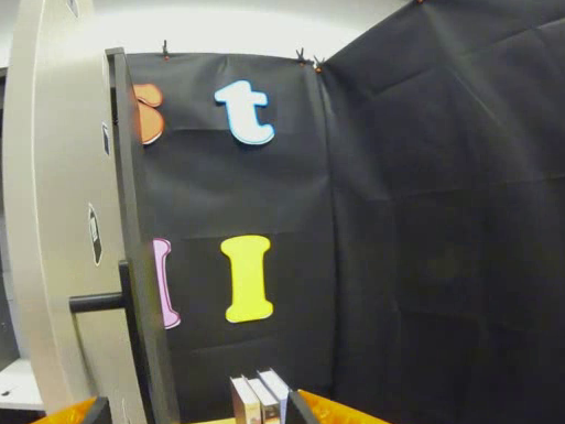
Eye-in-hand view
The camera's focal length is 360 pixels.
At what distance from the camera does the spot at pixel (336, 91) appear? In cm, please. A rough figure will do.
115
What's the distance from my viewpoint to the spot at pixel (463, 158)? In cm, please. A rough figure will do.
77
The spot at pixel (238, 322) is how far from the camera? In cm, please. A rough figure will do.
101
